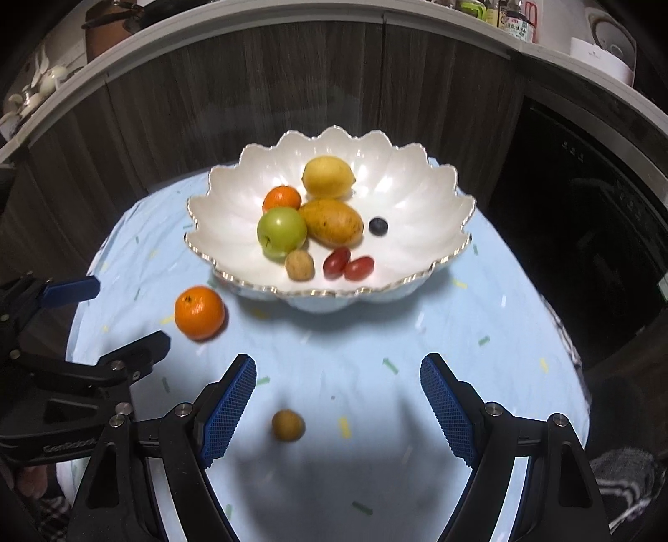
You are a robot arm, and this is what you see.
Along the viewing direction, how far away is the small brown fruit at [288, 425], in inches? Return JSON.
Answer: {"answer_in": 6.0}
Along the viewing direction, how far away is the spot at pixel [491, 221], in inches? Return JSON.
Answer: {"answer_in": 28.6}
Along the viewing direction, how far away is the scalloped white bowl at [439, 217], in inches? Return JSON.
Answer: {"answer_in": 9.9}
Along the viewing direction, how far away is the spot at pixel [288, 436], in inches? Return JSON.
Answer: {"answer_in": 5.9}
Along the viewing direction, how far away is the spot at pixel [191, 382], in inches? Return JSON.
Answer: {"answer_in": 7.1}
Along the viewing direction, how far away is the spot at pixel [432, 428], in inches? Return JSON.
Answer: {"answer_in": 6.3}
